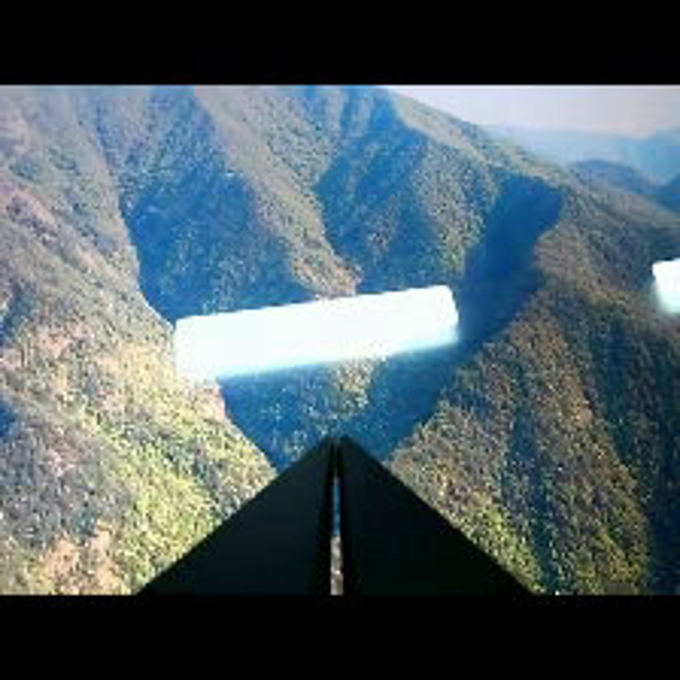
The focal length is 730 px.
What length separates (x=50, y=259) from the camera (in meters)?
0.551

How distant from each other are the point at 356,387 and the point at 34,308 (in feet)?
0.809

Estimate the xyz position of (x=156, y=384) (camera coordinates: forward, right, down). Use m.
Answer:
(0.530, -0.116, 0.024)

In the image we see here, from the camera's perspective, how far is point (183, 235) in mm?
588

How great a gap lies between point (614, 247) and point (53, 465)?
0.527 meters

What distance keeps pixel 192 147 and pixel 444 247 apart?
234 millimetres

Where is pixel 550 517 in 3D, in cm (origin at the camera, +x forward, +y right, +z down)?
(54.4, 17.5, 12.4)

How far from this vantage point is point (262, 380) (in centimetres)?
55.3

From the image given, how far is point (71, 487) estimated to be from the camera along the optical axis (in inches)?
18.83

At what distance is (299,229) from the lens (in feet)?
2.017

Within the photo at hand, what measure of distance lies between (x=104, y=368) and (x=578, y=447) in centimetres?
37.1

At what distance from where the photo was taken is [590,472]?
22.53 inches

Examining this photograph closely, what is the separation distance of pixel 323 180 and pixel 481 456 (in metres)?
0.272

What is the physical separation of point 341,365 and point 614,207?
333 millimetres

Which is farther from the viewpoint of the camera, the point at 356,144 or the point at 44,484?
the point at 356,144

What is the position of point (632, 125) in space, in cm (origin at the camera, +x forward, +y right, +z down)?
(74.4, 32.3, -23.0)

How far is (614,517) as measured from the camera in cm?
55.7

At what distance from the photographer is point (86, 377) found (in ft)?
1.705

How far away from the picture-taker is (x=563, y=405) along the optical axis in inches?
23.64

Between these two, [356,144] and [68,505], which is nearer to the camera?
[68,505]
